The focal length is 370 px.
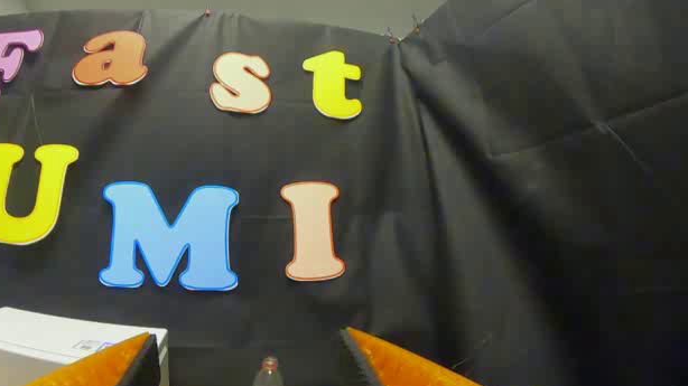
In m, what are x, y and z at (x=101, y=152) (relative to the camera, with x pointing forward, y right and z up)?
(0.761, -0.614, 0.120)

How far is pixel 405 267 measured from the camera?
991mm

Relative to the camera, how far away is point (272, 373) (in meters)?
0.603

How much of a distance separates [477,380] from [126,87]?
1.332m

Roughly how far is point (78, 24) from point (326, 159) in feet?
3.141

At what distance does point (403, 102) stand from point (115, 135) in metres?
0.902

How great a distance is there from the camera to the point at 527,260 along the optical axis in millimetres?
803

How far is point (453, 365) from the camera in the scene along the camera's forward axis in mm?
863

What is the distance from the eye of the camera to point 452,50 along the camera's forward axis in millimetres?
1045

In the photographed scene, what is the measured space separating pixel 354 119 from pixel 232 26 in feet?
1.803

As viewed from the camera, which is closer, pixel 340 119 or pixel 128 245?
pixel 128 245

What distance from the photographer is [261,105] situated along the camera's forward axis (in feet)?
3.285

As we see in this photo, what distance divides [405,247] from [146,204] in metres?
0.711

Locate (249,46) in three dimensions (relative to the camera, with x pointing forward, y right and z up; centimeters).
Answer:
(105.6, -28.4, 54.7)

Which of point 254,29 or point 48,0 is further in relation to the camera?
point 48,0

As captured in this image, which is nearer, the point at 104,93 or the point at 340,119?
the point at 104,93

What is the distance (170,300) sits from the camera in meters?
0.746

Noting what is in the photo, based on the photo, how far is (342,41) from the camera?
3.995 feet

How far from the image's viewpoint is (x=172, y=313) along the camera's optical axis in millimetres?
737

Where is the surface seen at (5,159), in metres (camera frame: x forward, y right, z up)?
(0.622, -0.868, 0.101)

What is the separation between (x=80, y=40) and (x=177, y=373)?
1.141 m
